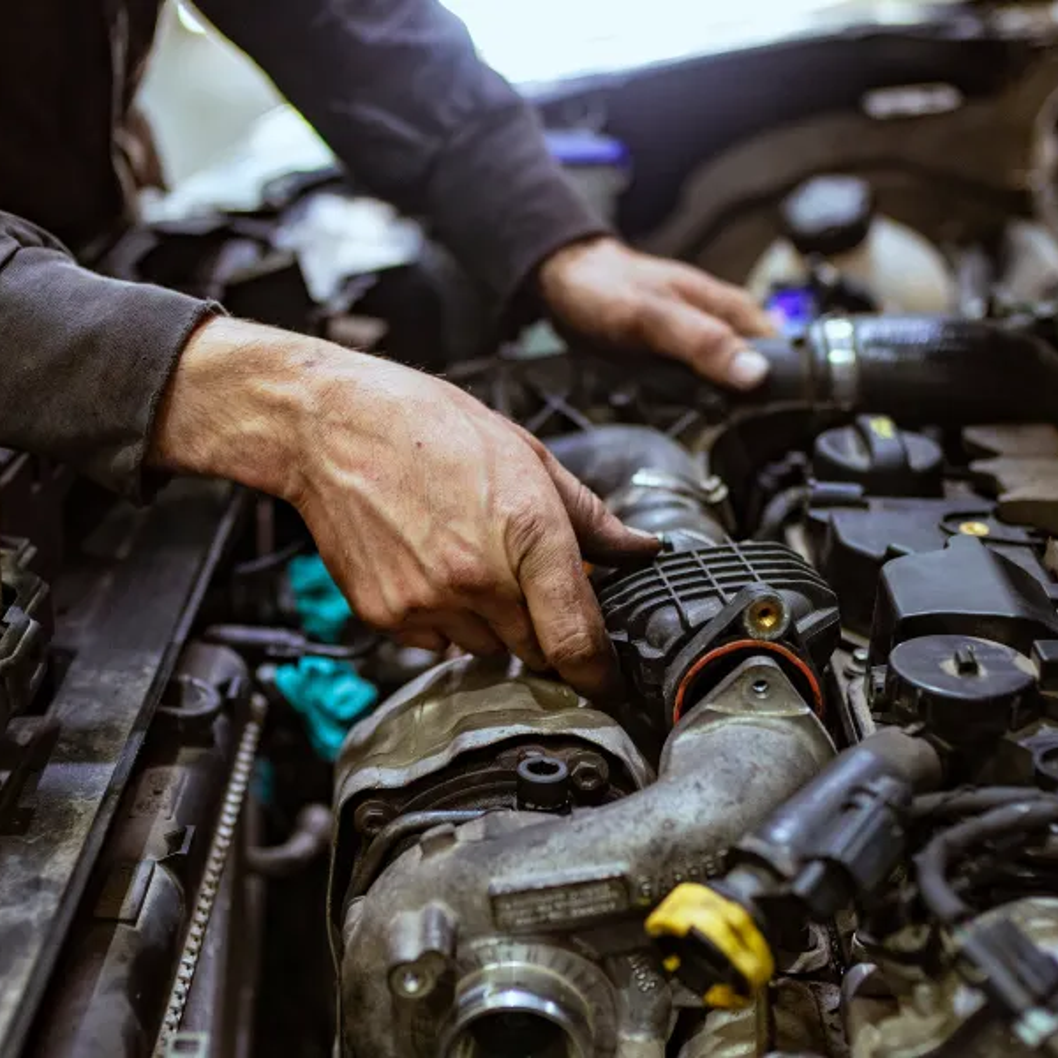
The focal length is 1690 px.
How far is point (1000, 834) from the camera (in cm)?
56.8
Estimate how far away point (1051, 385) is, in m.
0.911
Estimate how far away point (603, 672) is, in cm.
69.6
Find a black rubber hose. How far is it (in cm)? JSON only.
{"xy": [923, 371], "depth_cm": 90.2}
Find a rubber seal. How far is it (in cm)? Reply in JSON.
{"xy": [750, 648], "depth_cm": 66.5}
